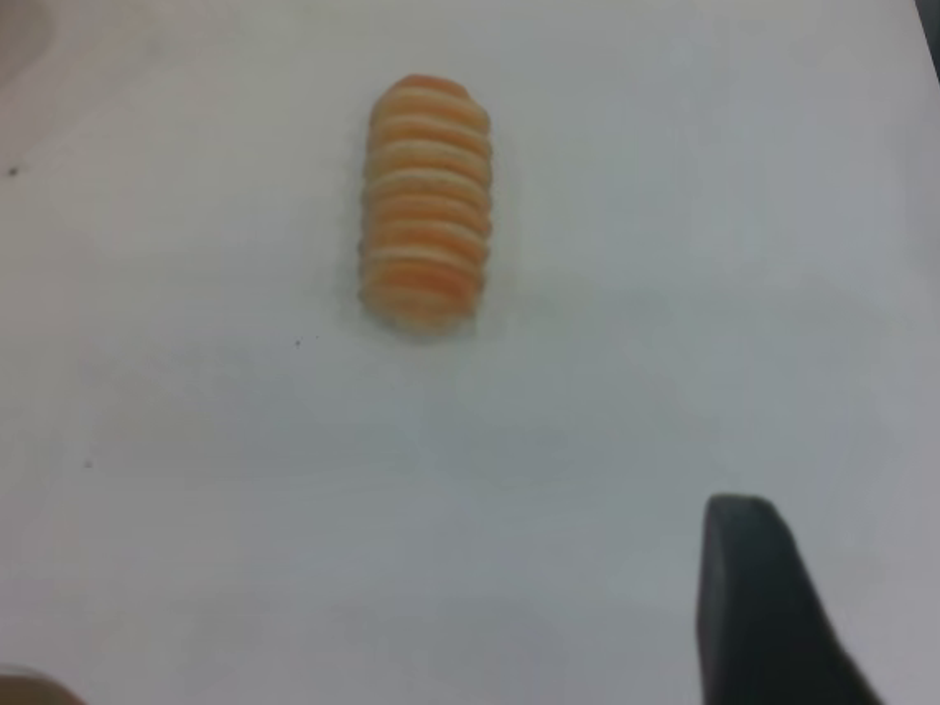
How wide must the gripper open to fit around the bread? around 6.3 centimeters
